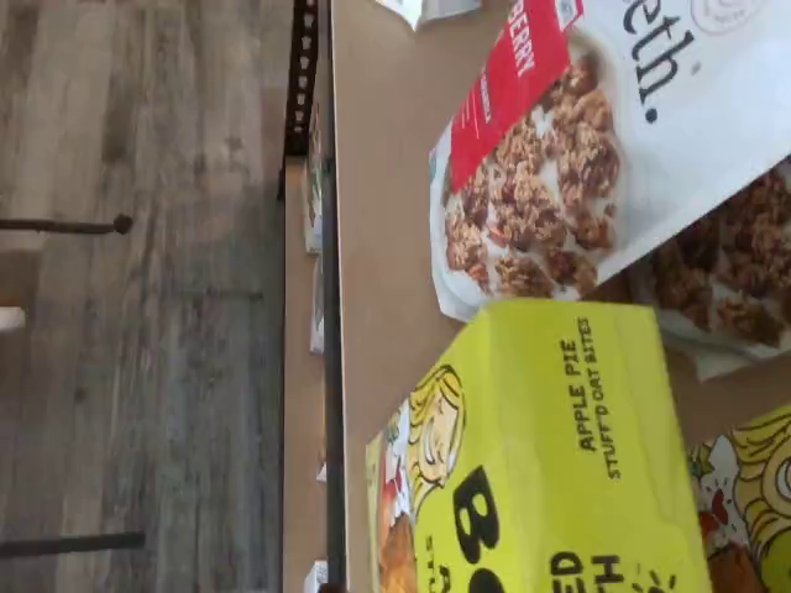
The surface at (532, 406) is 15 centimeters above the shelf.
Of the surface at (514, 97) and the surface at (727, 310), the surface at (514, 97) is higher.
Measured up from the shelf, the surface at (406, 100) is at 0 centimeters.
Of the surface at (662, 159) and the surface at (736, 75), the surface at (662, 159) is lower.
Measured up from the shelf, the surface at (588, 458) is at 15 centimeters.
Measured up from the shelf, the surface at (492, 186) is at 7 centimeters.
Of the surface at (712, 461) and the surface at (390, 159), the surface at (390, 159) is lower.
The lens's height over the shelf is 32 centimeters.
